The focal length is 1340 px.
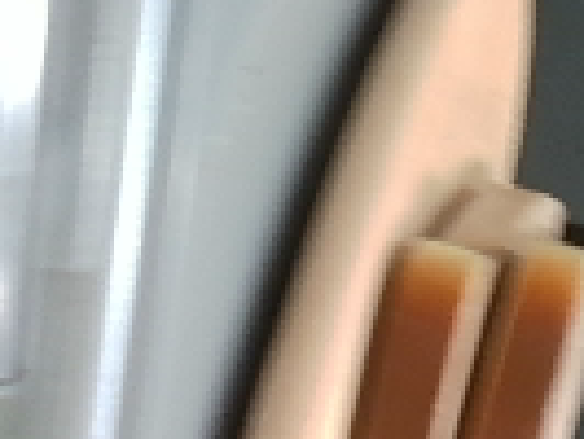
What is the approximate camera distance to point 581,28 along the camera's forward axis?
1.553ft

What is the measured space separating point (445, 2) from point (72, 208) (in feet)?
0.29

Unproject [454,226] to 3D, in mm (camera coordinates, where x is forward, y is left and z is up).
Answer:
(242, -29, -1)

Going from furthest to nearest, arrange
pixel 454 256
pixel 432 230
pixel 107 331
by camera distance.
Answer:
pixel 432 230, pixel 454 256, pixel 107 331

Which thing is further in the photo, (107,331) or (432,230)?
(432,230)

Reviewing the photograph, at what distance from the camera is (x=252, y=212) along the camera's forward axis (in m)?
0.21

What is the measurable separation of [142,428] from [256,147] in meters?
0.04

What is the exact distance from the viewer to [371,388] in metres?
0.22

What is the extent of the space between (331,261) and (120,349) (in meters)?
0.04

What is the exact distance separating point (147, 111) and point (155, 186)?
0.41 inches

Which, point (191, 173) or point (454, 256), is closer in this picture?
point (191, 173)

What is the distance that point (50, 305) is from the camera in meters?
0.18

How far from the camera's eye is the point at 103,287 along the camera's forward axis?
0.17 m

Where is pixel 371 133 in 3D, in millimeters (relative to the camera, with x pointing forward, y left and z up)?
(218, -13, 14)

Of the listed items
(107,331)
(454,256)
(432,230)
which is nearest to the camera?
(107,331)

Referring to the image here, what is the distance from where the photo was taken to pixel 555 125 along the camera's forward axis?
0.48 metres

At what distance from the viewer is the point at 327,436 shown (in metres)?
0.21

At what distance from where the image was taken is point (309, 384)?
0.677 feet

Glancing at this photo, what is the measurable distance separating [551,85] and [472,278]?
282 millimetres

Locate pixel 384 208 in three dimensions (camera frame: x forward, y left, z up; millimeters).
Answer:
(215, -15, 2)

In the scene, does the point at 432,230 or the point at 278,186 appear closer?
the point at 278,186

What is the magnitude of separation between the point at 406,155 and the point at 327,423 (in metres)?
0.04

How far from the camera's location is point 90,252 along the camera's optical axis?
174mm
